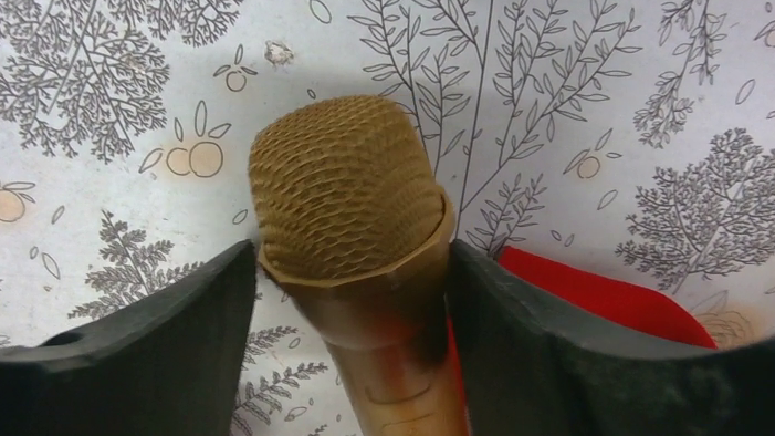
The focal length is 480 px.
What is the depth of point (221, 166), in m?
0.139
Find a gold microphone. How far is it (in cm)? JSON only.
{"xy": [355, 215], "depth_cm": 10.3}
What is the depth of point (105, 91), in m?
0.129
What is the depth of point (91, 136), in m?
0.133
